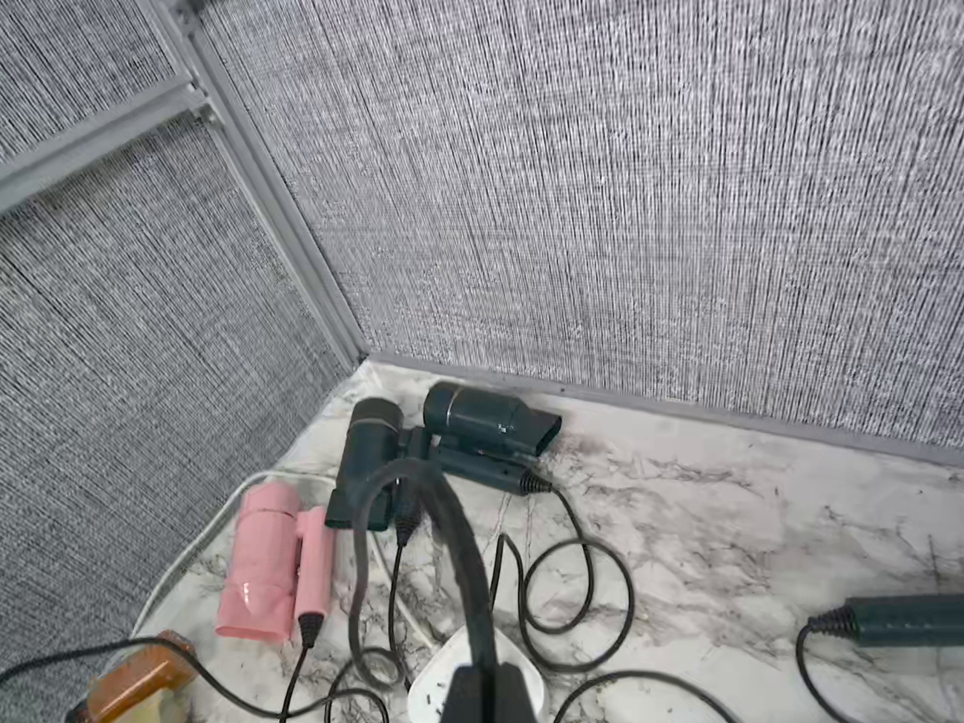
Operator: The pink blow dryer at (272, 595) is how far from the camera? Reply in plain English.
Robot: The pink blow dryer at (272, 595) sits 50.7 centimeters from the camera.
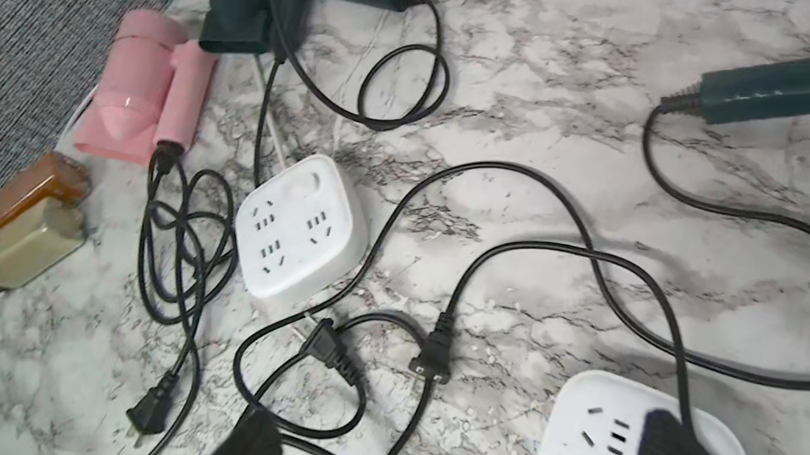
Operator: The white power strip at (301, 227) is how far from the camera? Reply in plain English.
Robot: The white power strip at (301, 227) sits 39.2 centimeters from the camera.
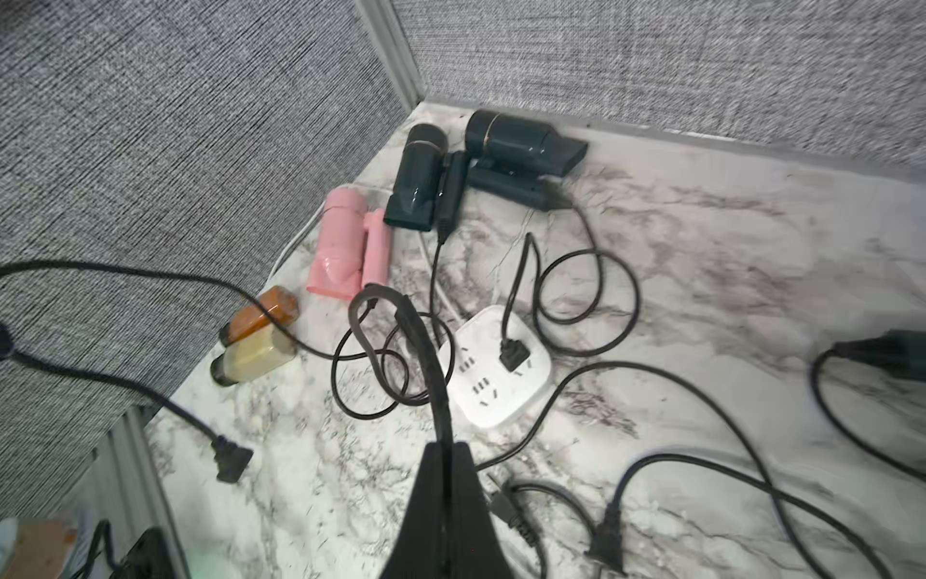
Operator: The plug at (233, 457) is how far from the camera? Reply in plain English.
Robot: The plug at (233, 457) sits 41.5 centimeters from the camera.
